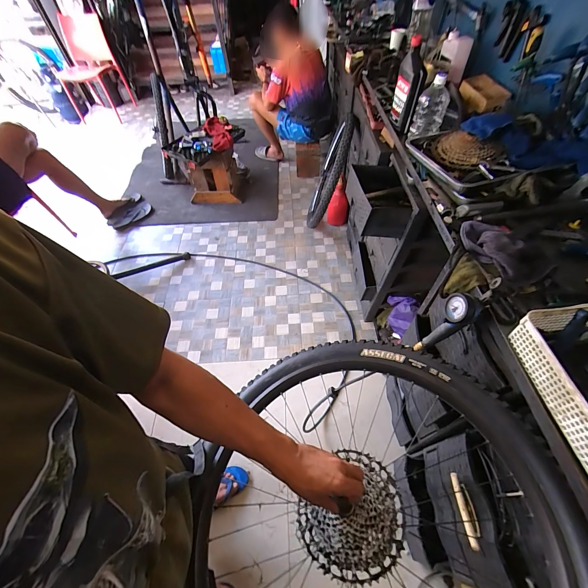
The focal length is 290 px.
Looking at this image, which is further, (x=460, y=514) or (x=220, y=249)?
(x=220, y=249)

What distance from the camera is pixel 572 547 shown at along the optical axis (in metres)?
0.41

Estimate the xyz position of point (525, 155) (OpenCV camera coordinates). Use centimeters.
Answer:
(61.0, -36.6, 75.5)

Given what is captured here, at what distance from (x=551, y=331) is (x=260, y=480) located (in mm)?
1088

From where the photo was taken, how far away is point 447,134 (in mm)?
844

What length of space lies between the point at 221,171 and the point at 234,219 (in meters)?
0.33

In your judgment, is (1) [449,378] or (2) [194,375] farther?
(1) [449,378]

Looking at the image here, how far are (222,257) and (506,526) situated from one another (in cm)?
171.2

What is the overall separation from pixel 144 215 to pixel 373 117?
167.6 cm

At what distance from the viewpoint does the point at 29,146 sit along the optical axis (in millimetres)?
1513

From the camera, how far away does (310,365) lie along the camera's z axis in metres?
0.76

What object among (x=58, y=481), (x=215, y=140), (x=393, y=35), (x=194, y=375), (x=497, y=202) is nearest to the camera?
(x=58, y=481)

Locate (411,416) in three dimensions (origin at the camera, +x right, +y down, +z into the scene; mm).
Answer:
(440, 459, 1069)

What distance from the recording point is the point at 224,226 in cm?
203.0

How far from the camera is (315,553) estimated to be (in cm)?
49.2

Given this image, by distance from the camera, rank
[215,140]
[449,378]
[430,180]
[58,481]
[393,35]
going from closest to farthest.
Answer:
[58,481], [449,378], [430,180], [393,35], [215,140]

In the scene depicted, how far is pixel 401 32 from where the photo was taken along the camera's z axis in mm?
1384

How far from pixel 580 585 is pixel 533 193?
0.74 metres

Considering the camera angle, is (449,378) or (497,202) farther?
(497,202)

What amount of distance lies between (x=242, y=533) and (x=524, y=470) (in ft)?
3.34

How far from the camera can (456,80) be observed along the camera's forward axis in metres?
1.14

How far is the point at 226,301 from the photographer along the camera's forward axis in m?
1.67

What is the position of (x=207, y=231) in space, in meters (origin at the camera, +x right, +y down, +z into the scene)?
(-0.608, -0.443, 2.025)
